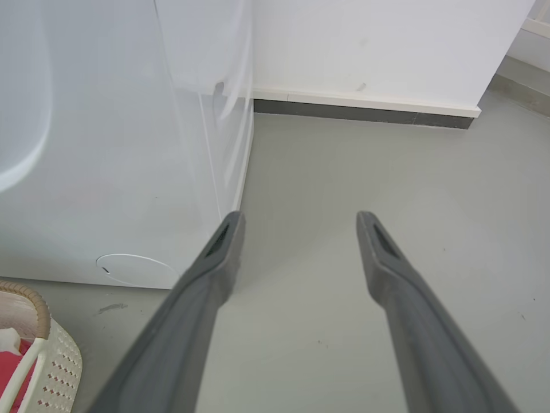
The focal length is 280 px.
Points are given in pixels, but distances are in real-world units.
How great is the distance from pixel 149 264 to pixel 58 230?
114mm

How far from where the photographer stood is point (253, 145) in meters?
0.80

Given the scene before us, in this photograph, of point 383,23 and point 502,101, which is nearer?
point 383,23

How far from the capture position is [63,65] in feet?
0.64

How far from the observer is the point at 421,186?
69.5cm

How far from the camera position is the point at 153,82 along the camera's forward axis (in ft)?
0.66

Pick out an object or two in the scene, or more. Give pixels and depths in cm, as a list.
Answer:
- wall [377,51]: 72.1 cm

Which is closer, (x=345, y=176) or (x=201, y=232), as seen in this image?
(x=201, y=232)

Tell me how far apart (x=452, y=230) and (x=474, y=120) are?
55.2cm

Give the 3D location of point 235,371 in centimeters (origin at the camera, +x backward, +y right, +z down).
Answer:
(-42.3, -5.8, 24.6)

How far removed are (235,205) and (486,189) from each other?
646 mm

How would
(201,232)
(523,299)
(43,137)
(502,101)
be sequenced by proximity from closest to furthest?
(43,137) < (201,232) < (523,299) < (502,101)

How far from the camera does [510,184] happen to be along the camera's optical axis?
70.3 centimetres

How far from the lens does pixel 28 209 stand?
1.055ft

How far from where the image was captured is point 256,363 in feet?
1.41

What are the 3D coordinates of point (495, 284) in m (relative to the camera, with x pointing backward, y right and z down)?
(-0.517, 0.434, 0.154)

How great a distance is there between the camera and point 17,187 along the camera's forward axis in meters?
0.29

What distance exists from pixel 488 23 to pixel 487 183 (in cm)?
40.8
